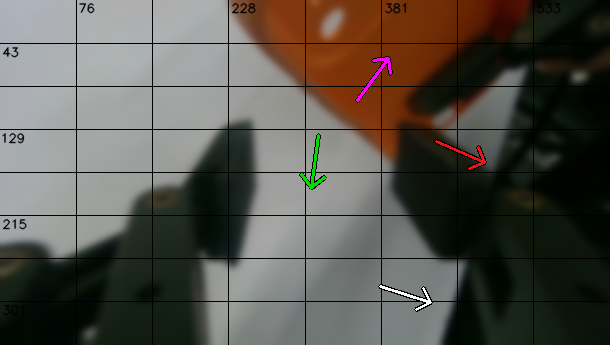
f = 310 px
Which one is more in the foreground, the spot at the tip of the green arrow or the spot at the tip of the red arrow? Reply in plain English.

The spot at the tip of the green arrow is closer.

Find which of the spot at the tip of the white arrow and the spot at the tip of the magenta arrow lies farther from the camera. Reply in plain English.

My answer is the spot at the tip of the white arrow.

